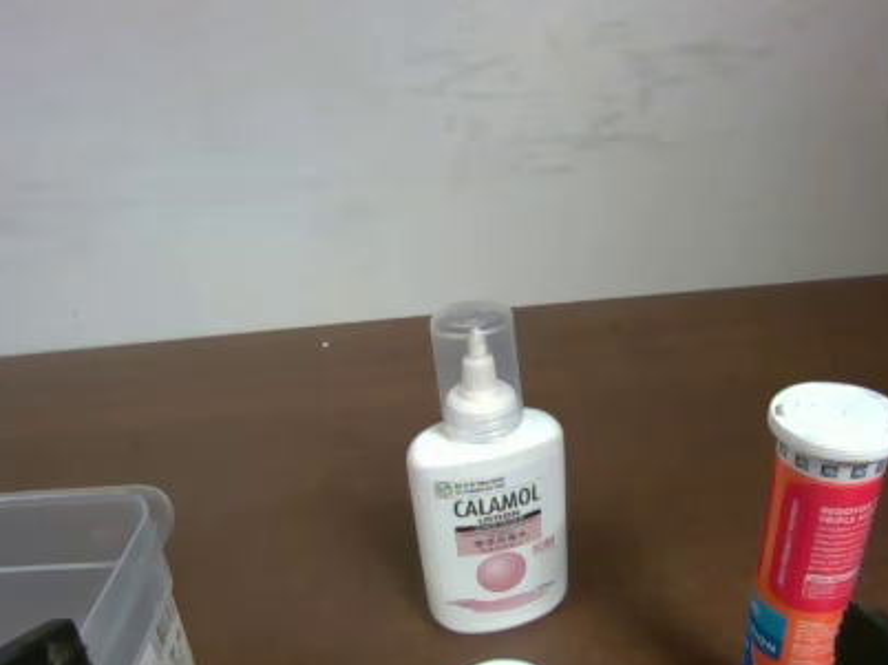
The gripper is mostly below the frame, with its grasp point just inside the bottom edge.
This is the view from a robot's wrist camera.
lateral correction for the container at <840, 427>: 108 mm right
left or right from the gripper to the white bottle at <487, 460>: right
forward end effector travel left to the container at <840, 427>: 98 mm
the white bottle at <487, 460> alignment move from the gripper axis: 19 mm right, 64 mm down
